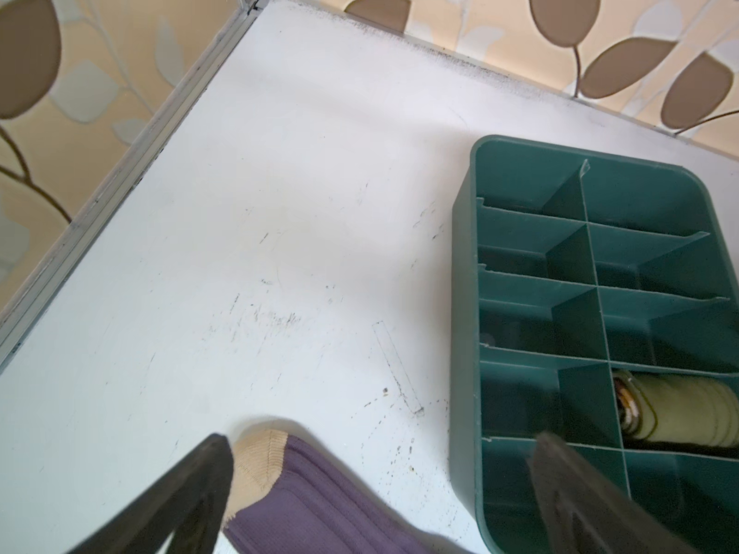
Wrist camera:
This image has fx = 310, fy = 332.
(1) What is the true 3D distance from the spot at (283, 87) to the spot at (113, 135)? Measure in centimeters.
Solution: 20.3 cm
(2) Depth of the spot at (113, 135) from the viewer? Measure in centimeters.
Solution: 37.4 cm
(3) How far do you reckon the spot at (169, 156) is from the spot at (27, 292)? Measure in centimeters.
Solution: 18.2 cm
